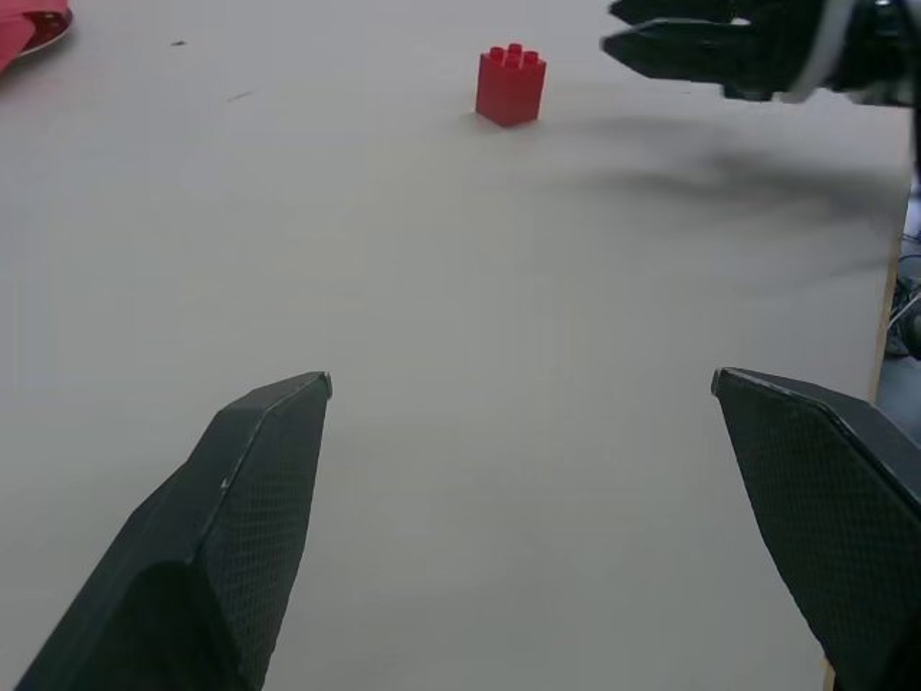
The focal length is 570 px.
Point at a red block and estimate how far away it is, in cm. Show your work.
Location: (510, 85)
Opposite edges: (504, 126), (516, 43)
Span in pixels = sqrt((516 - 504)^2 + (126 - 43)^2) = 84 px
Actual span: about 5.2 cm
Depth = focal length * actual span / span in pixels = 570 * 5.2 / 84 = 35.3 cm
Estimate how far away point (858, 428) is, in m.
0.07
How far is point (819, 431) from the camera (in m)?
0.07
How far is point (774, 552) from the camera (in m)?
0.08
